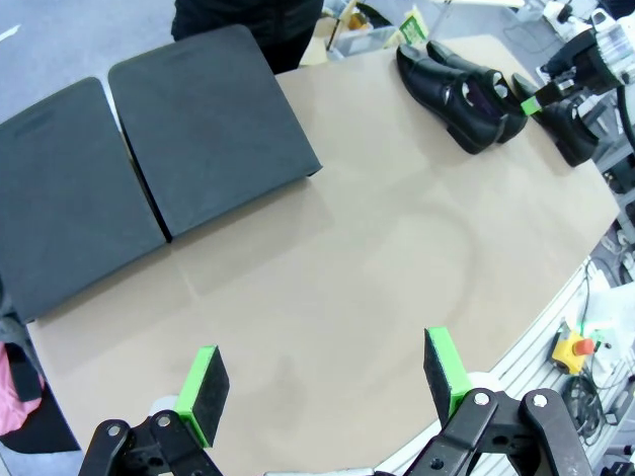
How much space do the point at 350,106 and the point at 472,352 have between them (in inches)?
17.77

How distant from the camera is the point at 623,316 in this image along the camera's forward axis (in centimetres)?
61.5

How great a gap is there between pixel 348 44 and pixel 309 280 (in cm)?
171.2

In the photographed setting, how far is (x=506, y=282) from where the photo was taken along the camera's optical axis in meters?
0.562

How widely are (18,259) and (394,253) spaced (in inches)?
19.97

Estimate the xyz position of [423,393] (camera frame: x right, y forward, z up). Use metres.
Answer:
(0.149, 0.469, -0.217)

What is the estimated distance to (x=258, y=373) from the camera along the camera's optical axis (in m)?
0.434

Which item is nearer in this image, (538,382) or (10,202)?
(10,202)

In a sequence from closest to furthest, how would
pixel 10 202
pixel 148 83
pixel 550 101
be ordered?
1. pixel 10 202
2. pixel 148 83
3. pixel 550 101

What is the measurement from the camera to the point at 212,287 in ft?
1.501

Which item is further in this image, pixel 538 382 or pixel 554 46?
pixel 554 46

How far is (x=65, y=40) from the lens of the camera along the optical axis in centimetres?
159.8

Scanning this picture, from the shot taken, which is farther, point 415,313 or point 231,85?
point 415,313

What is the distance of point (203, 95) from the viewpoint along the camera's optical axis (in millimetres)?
437

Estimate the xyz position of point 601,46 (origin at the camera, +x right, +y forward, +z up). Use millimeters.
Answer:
(380, 336, 260)

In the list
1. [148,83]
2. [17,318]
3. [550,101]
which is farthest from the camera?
[17,318]

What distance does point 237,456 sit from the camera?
1.281ft

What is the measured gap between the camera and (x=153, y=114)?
41.1cm

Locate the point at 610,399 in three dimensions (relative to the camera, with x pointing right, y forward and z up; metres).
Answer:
(0.778, 0.681, -0.427)

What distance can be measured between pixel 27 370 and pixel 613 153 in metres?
3.126

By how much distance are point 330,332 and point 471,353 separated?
0.224 meters

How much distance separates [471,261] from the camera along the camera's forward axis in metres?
0.559

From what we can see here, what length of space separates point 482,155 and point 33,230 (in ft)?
2.413
